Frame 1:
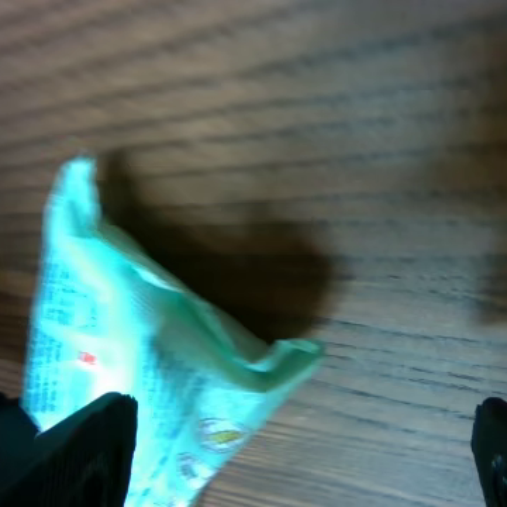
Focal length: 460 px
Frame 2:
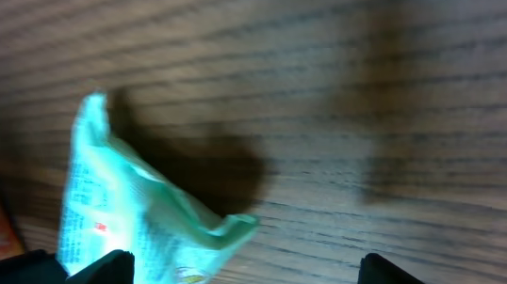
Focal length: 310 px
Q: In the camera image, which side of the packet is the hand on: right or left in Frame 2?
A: right
